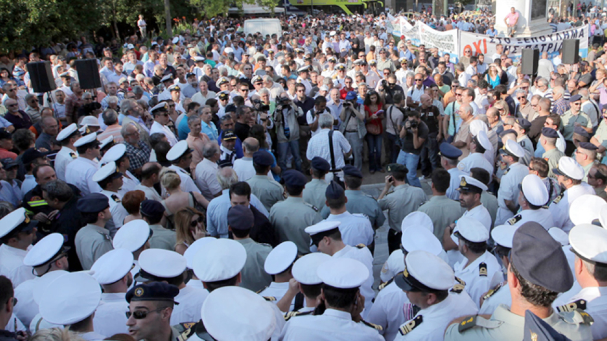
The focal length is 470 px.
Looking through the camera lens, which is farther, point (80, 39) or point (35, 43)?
point (80, 39)

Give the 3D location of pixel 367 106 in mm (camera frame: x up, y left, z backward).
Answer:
(1137, -1128, -8367)

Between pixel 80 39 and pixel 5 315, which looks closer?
pixel 5 315

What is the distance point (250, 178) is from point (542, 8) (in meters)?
16.8

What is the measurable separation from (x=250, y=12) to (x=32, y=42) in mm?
26164

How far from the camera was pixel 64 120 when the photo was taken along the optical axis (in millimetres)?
8578

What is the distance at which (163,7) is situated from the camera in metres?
27.8

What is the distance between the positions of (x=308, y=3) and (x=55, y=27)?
105ft

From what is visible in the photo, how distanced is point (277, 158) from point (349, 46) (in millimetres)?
10945

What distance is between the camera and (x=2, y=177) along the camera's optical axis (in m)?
5.37

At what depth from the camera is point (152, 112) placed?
278 inches

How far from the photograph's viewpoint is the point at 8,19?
1533 cm

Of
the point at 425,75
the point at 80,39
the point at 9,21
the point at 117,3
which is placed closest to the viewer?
the point at 425,75

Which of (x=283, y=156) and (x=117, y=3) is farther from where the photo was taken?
(x=117, y=3)

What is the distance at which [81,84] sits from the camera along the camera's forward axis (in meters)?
8.37

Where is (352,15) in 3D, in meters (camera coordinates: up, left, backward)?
(13.06, -4.13, -39.75)

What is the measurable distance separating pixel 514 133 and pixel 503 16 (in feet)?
44.5

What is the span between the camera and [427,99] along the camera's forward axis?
25.8 ft

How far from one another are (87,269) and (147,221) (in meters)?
0.62

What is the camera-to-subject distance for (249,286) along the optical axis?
3.82 metres

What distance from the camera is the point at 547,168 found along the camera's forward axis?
4.97 meters

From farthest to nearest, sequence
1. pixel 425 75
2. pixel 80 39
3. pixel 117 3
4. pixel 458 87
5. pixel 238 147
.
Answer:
pixel 117 3 > pixel 80 39 > pixel 425 75 > pixel 458 87 > pixel 238 147

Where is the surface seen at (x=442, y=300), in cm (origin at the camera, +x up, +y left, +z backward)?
(-73, -78, -265)
